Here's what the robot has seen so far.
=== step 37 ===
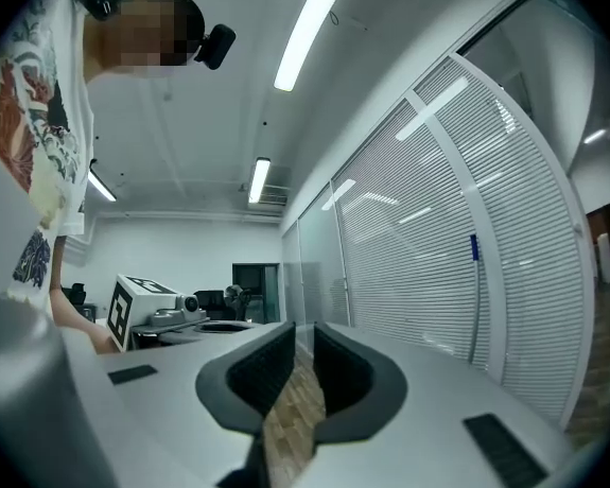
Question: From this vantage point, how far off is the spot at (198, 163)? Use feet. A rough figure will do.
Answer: 9 ft

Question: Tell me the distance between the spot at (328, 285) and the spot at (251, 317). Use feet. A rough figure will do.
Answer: 10 ft

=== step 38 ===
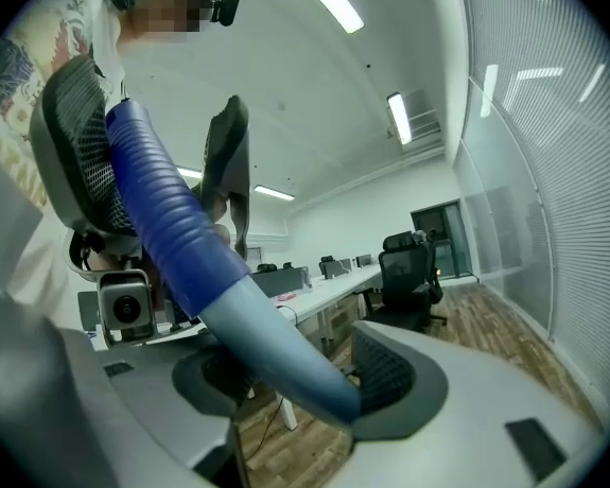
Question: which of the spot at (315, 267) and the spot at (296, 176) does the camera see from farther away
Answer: The spot at (315, 267)

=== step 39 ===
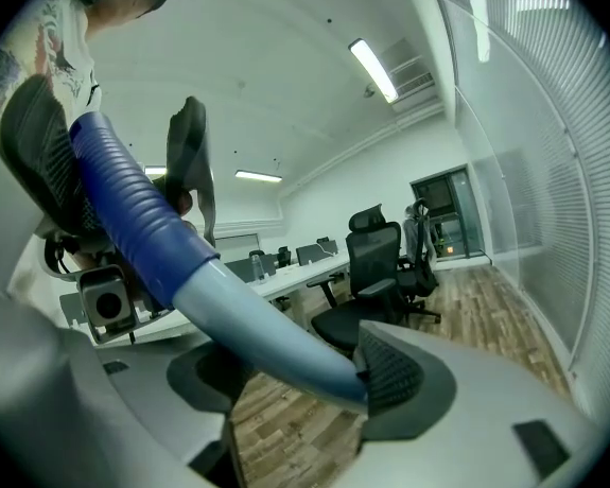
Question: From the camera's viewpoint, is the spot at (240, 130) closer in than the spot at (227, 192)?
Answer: Yep

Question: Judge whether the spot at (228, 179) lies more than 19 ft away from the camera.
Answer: Nope

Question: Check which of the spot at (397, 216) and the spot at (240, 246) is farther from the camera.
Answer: The spot at (240, 246)

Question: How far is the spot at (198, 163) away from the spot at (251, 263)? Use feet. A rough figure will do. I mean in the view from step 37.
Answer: 8 ft

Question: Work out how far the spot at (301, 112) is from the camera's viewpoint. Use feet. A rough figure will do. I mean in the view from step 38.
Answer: 8 ft

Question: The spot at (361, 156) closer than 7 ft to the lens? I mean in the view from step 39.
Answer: Nope

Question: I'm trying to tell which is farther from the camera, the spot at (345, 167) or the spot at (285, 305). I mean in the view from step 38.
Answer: The spot at (345, 167)

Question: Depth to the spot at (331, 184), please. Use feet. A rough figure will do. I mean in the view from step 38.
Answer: 15 ft

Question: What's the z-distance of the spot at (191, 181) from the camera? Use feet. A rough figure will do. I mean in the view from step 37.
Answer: 10 ft

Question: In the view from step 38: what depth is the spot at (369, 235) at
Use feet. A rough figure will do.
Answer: 13 ft

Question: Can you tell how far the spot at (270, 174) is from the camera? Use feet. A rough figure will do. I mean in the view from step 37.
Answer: 12 ft

